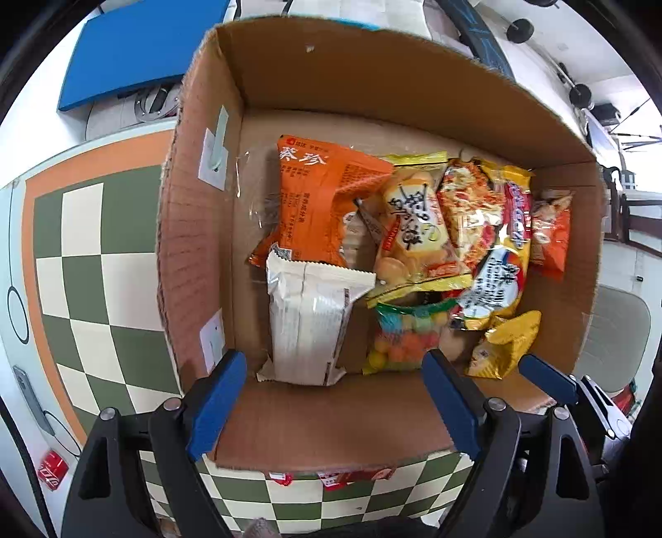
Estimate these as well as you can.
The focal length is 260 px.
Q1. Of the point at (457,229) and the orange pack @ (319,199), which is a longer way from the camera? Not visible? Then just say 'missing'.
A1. The point at (457,229) sits farther back.

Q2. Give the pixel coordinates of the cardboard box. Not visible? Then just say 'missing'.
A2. (199,248)

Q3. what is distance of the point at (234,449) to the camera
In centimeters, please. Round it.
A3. It's 13 centimeters away.

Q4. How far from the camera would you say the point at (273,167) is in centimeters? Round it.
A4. Around 18 centimeters.

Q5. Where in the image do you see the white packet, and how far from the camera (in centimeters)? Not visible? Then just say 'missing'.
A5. (308,323), 17 centimeters

